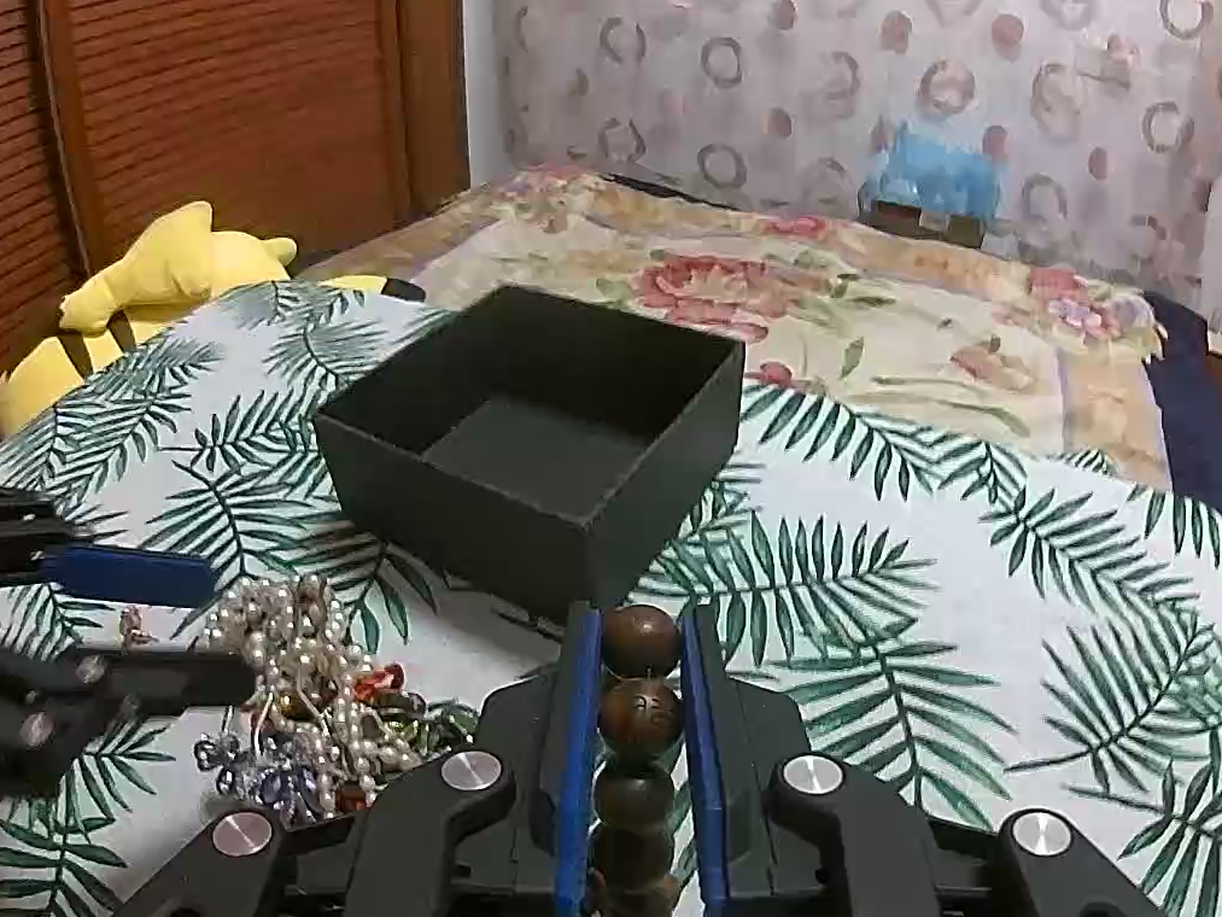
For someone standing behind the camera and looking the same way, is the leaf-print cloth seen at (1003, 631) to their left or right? Right
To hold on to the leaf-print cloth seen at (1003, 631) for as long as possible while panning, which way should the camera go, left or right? Right
